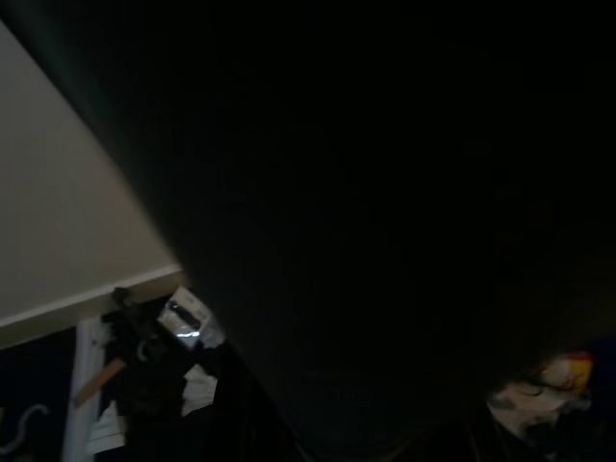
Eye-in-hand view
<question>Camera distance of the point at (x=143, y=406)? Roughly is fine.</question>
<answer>Approximately 75 cm.</answer>
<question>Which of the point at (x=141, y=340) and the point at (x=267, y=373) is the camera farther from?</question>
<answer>Looks like the point at (x=141, y=340).</answer>
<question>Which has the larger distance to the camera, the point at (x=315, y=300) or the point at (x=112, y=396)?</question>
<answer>That would be the point at (x=112, y=396).</answer>
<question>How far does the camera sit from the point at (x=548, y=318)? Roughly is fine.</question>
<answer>The camera is 8 cm from the point at (x=548, y=318).</answer>
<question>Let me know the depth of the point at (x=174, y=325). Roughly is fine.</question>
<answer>It's roughly 86 cm from the lens.</answer>
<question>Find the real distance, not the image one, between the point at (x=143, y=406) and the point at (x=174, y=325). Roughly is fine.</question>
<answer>That's roughly 17 cm.</answer>
